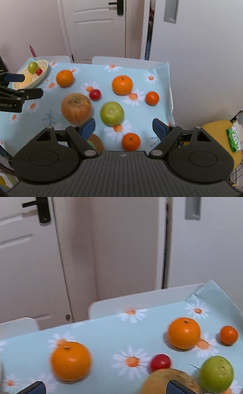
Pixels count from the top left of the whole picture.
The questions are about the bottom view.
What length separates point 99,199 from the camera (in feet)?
2.755

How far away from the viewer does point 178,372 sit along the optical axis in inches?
8.83

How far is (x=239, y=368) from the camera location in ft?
0.956

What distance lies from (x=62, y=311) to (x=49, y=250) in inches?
17.47

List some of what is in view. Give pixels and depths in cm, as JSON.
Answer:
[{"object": "green apple", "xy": [216, 373], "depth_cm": 23.8}]

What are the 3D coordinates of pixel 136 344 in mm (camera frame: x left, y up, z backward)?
(-26, -83, -346)

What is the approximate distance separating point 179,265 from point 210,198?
19.6 cm

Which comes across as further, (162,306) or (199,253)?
(199,253)

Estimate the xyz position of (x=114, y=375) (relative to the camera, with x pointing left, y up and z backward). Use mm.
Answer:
(9, -118, -289)

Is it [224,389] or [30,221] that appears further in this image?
[30,221]

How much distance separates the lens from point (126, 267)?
71.0 centimetres

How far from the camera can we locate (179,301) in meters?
0.454

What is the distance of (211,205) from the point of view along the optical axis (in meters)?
0.449

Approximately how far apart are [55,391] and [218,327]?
1.055ft

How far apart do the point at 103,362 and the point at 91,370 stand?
0.024 metres

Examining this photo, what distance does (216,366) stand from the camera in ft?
0.801

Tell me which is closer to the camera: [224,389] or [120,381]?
[224,389]

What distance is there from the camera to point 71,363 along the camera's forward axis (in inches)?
10.36
